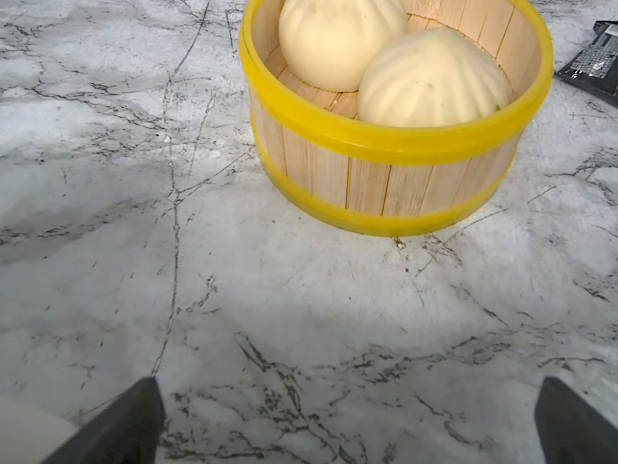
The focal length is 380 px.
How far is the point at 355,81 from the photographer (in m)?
0.200

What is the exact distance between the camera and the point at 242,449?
15.6 cm

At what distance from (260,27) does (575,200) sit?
196mm

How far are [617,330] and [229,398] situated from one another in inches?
6.83

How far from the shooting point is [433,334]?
170 millimetres

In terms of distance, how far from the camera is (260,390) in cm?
16.6

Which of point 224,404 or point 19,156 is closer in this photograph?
point 224,404

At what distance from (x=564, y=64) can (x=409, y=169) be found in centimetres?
21.8

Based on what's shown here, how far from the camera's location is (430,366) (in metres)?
0.164

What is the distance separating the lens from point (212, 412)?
0.163 m

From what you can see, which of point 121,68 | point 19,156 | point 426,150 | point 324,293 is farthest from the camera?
point 121,68

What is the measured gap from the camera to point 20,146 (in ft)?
0.795

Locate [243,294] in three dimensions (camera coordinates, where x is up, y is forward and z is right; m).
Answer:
(-0.026, 0.186, -0.029)

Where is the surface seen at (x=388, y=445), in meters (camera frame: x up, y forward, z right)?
(-0.075, 0.152, 0.031)

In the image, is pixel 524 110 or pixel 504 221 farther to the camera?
pixel 504 221

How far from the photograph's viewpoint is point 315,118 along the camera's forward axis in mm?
157

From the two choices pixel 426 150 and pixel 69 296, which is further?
pixel 69 296

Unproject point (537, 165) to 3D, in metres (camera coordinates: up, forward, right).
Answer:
(0.038, 0.214, 0.138)

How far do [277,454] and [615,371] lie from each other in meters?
0.144

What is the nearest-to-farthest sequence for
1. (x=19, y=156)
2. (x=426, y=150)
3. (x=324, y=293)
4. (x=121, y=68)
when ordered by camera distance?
(x=426, y=150) < (x=324, y=293) < (x=19, y=156) < (x=121, y=68)

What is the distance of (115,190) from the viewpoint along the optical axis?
221 mm

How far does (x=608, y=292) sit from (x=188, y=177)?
0.225 meters

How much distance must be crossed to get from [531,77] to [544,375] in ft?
0.427
